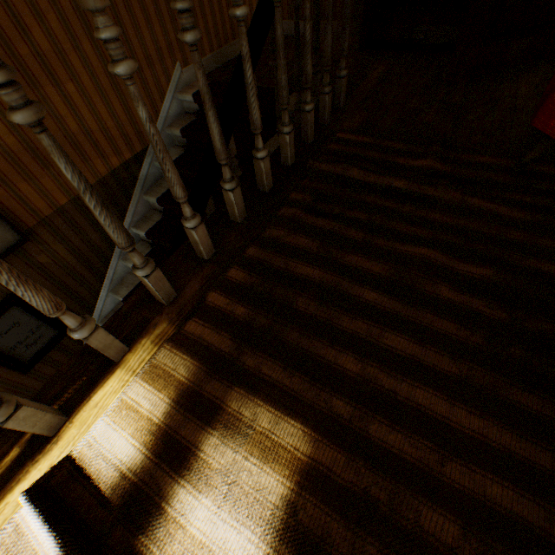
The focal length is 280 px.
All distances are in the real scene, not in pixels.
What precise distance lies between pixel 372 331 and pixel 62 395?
1.39m

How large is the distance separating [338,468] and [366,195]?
58.9 inches

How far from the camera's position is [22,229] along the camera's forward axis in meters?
2.38

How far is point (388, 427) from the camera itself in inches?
39.6

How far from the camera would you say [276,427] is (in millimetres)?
1039

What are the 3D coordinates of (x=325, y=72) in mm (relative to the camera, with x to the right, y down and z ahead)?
(373, -1589, 2150)

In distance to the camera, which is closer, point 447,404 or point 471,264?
point 447,404

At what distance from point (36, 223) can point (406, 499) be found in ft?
10.6

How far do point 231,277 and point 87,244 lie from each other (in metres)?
2.29

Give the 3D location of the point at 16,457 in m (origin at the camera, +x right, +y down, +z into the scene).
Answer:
(-1.02, 0.70, 1.08)

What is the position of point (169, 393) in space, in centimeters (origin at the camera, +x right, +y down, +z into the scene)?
(-45, 48, 115)

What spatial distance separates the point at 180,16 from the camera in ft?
3.31

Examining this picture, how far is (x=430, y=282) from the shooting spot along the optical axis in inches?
52.9

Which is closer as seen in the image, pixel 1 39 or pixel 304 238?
pixel 304 238

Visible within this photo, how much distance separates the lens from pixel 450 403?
1034 millimetres

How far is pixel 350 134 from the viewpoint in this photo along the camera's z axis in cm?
224

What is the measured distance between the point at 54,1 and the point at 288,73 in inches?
85.3

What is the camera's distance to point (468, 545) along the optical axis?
2.66ft

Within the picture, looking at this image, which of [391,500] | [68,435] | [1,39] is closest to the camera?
[391,500]

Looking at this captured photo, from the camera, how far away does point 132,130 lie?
2.91 m

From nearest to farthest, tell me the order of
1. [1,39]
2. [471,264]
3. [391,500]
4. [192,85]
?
[391,500], [471,264], [1,39], [192,85]

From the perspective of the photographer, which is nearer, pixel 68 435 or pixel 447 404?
pixel 447 404

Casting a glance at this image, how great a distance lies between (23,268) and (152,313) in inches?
77.8
